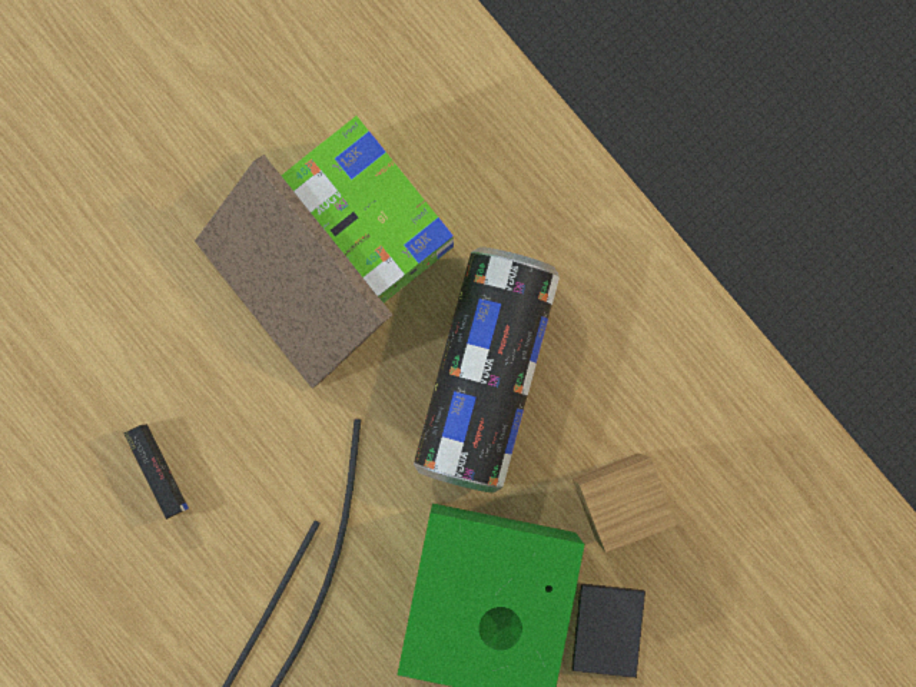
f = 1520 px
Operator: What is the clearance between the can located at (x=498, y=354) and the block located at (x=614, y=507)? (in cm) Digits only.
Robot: 4
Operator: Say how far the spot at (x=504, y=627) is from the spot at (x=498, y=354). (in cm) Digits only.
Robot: 15
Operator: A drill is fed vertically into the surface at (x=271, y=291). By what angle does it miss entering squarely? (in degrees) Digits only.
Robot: 53
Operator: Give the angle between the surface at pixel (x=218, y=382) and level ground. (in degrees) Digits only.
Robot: 0
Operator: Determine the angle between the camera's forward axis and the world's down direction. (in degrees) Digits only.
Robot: 2
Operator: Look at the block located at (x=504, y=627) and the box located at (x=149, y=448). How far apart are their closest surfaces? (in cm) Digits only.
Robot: 14
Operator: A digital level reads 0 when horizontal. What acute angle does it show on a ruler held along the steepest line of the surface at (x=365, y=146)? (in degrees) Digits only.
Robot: 0
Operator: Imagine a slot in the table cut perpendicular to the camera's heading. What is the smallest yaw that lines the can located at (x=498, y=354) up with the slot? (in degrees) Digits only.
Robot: 75
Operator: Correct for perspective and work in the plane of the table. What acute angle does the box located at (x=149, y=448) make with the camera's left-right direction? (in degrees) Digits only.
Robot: 63
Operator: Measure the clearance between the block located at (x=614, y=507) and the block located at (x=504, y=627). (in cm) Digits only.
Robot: 1
